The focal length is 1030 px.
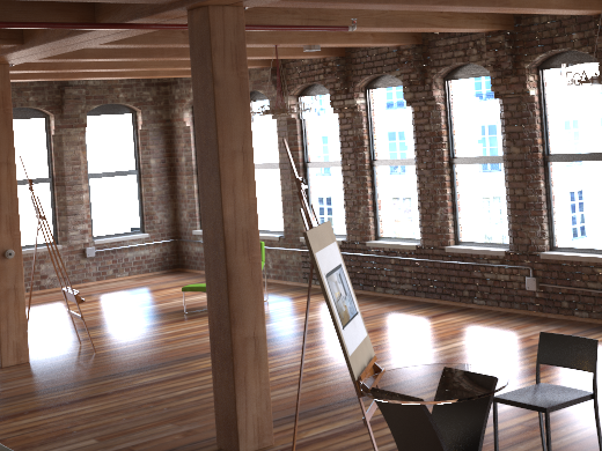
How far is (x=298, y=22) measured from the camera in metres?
9.17

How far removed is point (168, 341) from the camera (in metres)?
11.4

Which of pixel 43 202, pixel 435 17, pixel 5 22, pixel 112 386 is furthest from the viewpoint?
pixel 43 202

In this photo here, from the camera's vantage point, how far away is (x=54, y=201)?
16.3 m

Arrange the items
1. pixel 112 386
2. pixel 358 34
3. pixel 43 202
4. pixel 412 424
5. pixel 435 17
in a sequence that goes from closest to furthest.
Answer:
pixel 412 424
pixel 112 386
pixel 435 17
pixel 358 34
pixel 43 202

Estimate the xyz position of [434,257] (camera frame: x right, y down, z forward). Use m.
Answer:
(1.61, 0.38, 12.38)

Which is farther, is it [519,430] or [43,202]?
[43,202]

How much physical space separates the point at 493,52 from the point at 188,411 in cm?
511

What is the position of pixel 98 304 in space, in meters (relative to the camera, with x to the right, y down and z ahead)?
(-2.76, 1.07, 14.43)

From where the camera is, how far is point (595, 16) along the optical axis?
9785 mm

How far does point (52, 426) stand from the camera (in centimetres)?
839

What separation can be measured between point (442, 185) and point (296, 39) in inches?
103

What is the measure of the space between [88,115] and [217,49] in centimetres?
1001

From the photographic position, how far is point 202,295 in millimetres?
14521

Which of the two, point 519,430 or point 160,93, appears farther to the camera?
point 160,93

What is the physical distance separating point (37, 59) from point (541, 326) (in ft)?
19.5

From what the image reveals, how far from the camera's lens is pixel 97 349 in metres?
11.3

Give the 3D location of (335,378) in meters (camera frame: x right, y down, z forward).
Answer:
(0.30, 1.33, 9.13)

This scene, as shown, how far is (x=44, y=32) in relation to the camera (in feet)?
29.0

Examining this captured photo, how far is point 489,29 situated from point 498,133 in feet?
4.58

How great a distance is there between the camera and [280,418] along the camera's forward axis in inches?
317

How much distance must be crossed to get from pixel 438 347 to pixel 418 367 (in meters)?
4.72

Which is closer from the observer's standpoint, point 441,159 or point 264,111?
point 264,111
